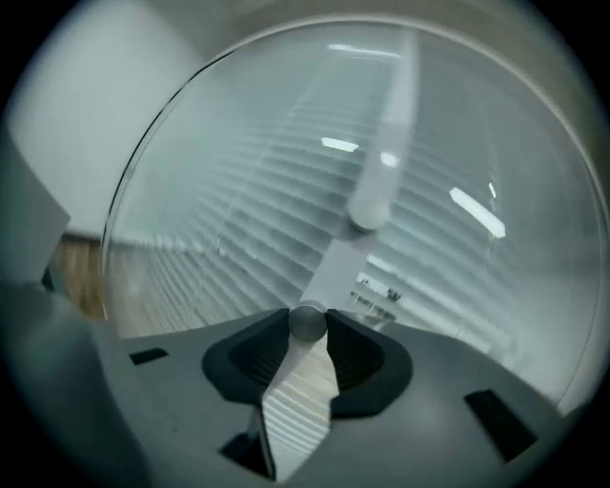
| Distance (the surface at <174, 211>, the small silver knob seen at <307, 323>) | 34.3 cm |
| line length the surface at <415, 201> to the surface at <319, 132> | 16.4 cm |
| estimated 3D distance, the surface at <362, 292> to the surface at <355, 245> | 4.6 cm |
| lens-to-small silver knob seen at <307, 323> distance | 10.5 cm |
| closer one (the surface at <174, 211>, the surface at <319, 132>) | the surface at <319, 132> |
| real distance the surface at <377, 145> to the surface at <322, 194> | 8.3 cm |
